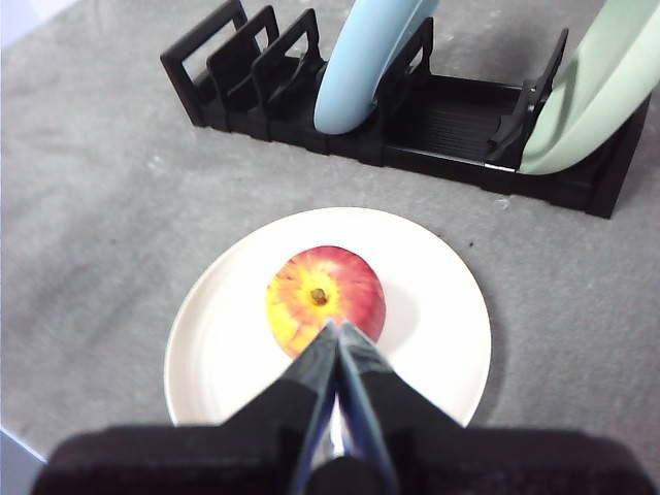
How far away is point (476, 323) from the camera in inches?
10.88

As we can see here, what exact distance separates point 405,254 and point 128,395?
0.211 metres

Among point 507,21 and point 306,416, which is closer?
point 306,416

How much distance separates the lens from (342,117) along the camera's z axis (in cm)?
34.9

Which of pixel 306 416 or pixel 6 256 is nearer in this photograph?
pixel 306 416

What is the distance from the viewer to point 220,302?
329mm

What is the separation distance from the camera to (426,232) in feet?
1.055

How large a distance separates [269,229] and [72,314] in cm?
16.9

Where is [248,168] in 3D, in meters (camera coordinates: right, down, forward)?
(-0.085, -0.073, 0.439)

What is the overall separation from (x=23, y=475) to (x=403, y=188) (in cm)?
33.3

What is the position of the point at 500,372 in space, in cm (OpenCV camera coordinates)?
(9.7, 7.6, 27.9)

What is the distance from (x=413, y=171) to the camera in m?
0.396

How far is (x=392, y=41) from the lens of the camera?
0.302m

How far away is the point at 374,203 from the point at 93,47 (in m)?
0.536

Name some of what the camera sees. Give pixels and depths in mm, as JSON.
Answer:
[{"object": "light blue plate", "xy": [361, 72], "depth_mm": 306}, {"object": "cream yellow plate", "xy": [228, 330], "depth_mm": 321}, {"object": "black plate rack", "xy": [443, 128], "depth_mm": 417}, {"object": "sage green plate", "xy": [598, 98], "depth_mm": 235}]

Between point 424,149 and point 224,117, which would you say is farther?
point 224,117

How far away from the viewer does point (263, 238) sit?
349 millimetres

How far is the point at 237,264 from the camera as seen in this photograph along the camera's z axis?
1.121 ft
